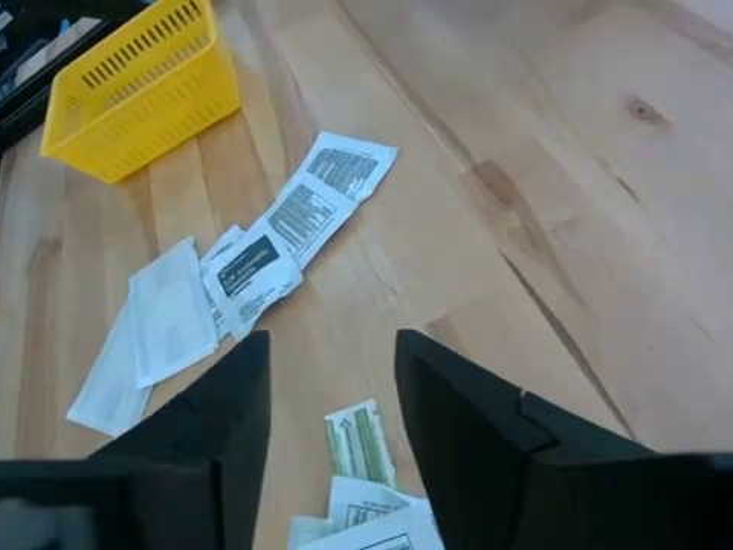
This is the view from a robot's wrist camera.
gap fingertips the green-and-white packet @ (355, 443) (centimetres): 11.1
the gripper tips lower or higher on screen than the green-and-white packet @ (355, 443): higher
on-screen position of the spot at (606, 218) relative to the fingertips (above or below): above
